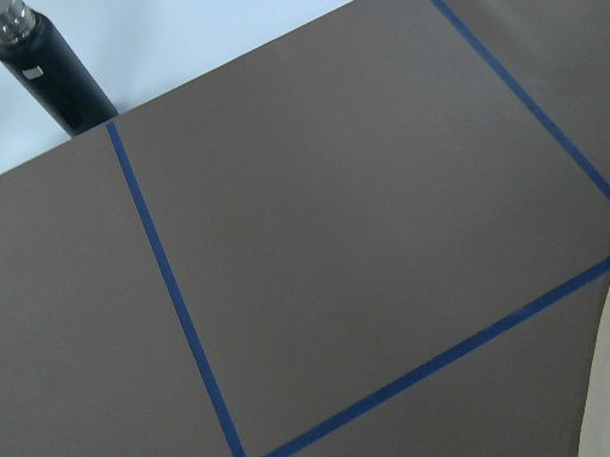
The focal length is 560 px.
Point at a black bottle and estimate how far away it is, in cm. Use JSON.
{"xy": [46, 66], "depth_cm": 61.2}
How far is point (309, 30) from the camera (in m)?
0.663
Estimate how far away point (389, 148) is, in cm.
57.3
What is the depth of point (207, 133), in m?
0.616
